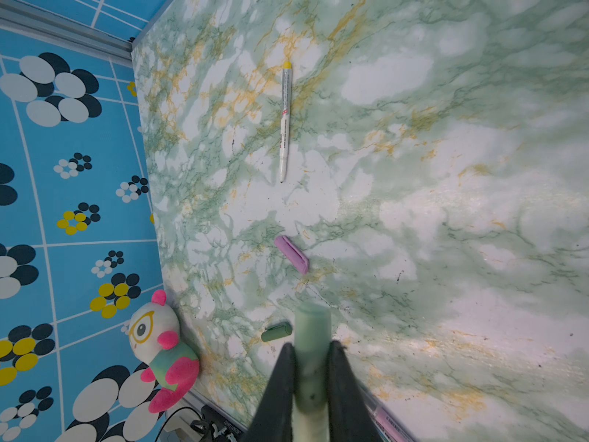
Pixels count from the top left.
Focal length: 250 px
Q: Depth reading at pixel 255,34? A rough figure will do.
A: 31 centimeters
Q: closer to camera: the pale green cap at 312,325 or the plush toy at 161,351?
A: The pale green cap
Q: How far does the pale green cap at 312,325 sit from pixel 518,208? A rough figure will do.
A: 18 centimeters
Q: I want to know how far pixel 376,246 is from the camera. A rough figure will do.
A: 25 centimeters
